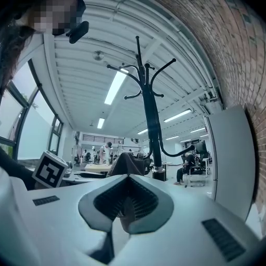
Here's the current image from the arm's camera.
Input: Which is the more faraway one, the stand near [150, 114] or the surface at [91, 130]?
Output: surface at [91, 130]
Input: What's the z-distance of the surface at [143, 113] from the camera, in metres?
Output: 3.476
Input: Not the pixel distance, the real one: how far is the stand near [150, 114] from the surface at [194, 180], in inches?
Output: 127.2
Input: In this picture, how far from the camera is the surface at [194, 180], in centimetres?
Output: 210.4
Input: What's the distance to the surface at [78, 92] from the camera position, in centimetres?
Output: 198.5
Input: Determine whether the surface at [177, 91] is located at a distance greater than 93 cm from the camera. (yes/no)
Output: Yes.
